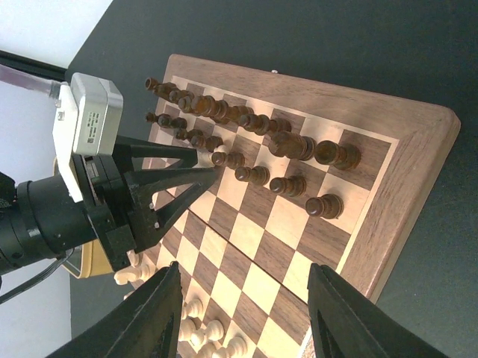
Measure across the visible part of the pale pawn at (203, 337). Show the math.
Real span ≈ 2.8 cm
Endpoints: (193, 344), (222, 325)
Apparent span = sqrt((222 - 193)^2 + (344 - 325)^2) = 35 px
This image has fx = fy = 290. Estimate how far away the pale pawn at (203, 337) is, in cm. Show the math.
Distance from the camera = focal length * real span / apparent span = 290 * 2.8 / 35 = 23.2 cm
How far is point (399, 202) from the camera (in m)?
0.16
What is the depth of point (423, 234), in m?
0.17
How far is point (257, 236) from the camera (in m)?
0.23
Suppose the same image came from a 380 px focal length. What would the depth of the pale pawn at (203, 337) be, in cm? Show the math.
Distance from the camera = focal length * real span / apparent span = 380 * 2.8 / 35 = 30.4 cm
